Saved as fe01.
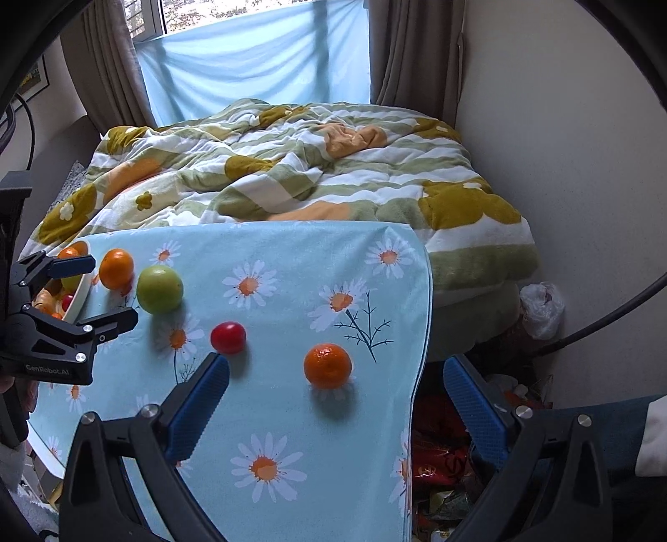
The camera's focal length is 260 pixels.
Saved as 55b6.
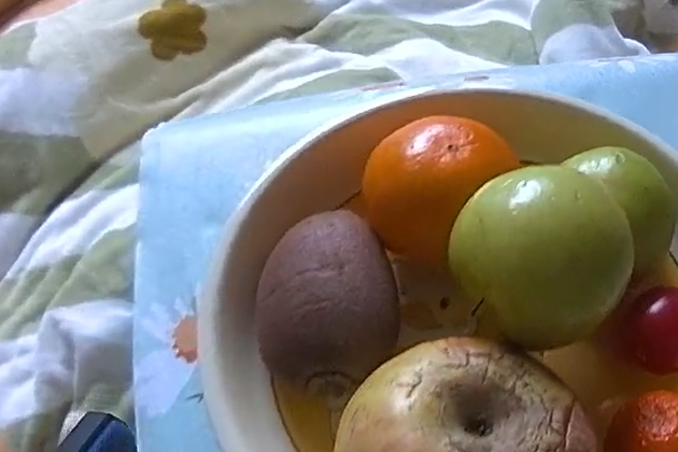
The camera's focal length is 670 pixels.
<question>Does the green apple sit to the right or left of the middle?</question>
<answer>right</answer>
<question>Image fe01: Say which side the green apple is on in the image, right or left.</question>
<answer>left</answer>
